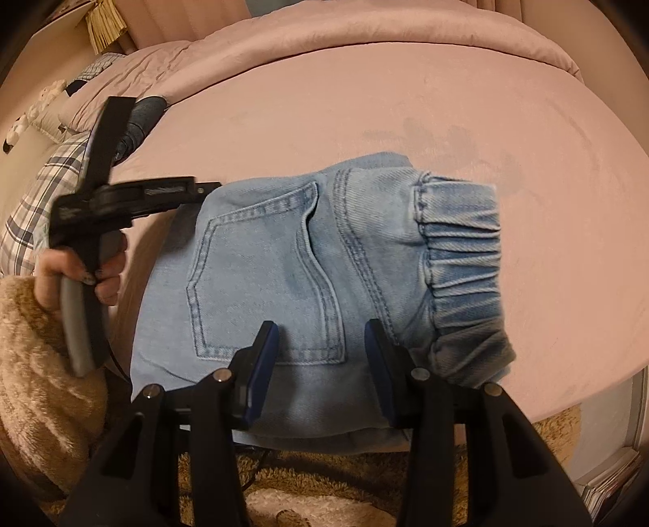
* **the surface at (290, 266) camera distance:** 13 centimetres.
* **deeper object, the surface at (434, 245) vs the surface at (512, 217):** The surface at (512, 217).
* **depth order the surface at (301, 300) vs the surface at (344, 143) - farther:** The surface at (344, 143).
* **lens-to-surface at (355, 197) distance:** 12 centimetres.
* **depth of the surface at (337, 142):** 21 centimetres.
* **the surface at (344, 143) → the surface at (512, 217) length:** 15 centimetres.
